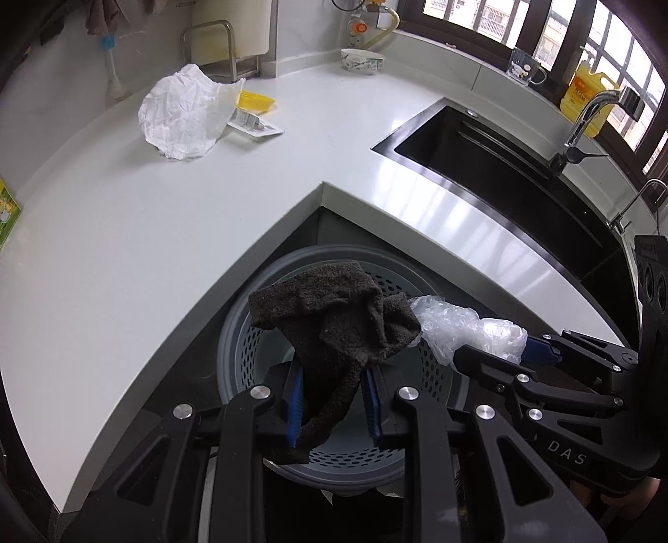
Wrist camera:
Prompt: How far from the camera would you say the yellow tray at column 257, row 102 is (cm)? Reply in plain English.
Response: Somewhere near 30.7 centimetres.

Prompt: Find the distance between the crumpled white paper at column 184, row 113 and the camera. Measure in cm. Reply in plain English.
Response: It's roughly 26.3 centimetres from the lens.

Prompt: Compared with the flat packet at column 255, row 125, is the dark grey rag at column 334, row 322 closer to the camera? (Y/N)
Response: Y

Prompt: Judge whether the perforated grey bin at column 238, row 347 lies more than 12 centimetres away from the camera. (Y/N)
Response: Y

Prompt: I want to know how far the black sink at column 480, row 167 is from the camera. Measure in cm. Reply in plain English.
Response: 53.0 centimetres from the camera.

